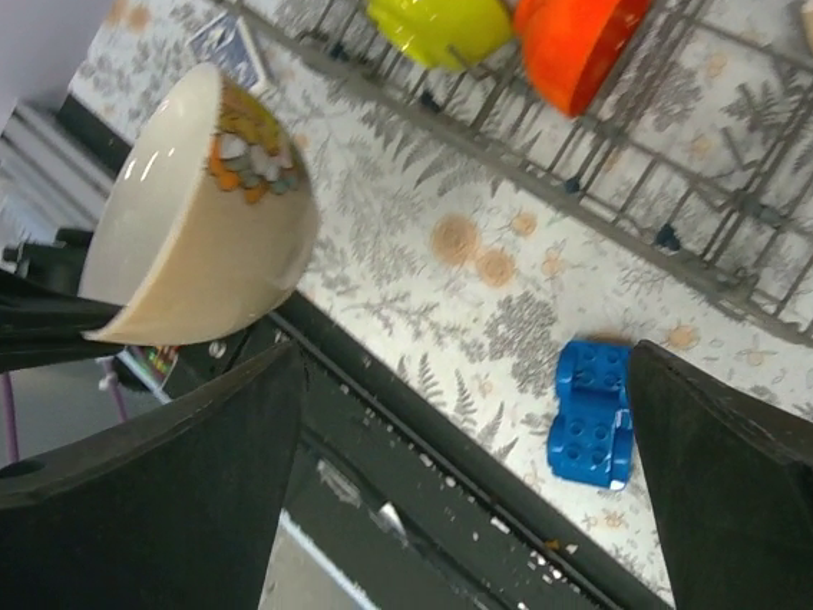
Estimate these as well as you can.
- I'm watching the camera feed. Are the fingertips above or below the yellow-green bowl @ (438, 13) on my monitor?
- below
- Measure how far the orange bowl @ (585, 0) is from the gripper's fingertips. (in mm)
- 259 mm
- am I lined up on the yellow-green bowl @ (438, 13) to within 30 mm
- no
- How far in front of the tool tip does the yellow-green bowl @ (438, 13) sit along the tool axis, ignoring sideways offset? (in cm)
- 28.1 cm
